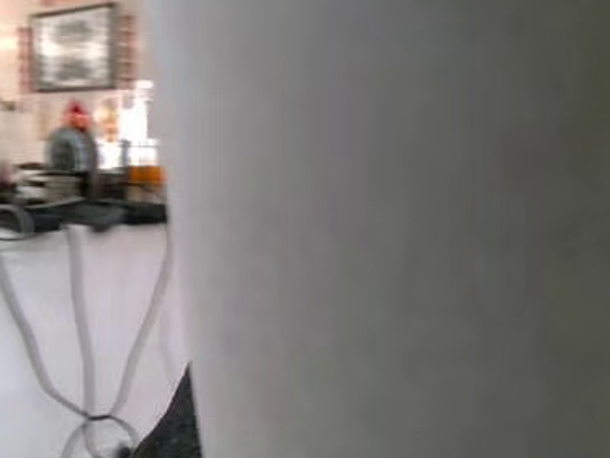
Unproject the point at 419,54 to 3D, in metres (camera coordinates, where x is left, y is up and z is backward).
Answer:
(-0.008, 0.012, -0.046)

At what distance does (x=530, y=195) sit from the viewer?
0.149 feet

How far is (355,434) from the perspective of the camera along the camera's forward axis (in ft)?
0.18

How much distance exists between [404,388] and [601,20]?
30 millimetres

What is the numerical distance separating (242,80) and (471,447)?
35mm

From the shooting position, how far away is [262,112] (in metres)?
0.05

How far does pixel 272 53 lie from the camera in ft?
0.17

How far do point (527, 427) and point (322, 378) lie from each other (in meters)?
0.02

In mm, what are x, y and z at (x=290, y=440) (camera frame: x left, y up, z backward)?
(1, -19, -57)

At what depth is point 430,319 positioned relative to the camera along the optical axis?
0.05 metres

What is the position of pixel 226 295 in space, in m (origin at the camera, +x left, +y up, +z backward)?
(0.007, -0.006, -0.059)

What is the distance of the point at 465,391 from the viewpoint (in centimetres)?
5.0

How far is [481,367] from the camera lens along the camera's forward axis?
0.05 metres

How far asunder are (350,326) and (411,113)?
1.7 centimetres

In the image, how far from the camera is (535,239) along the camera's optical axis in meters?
0.05

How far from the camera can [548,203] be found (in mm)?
45

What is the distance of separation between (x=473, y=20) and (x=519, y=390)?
1.09 inches
